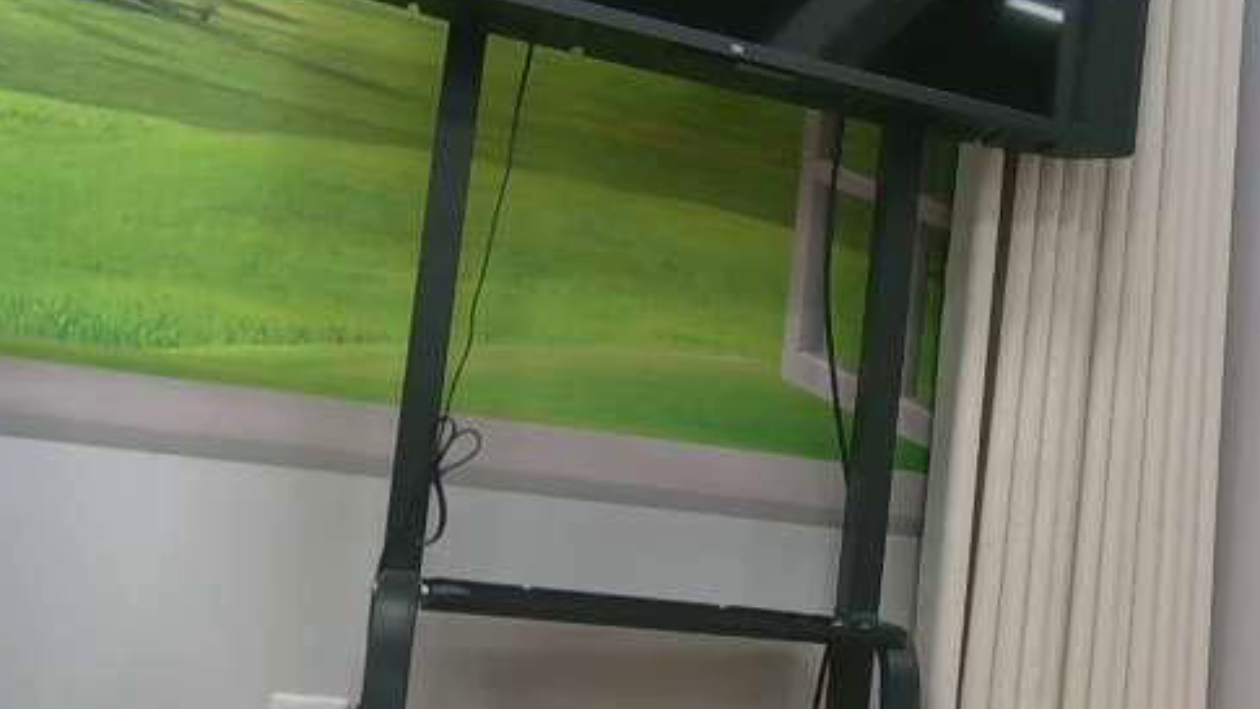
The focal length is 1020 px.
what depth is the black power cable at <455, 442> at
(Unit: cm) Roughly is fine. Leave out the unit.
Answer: 120
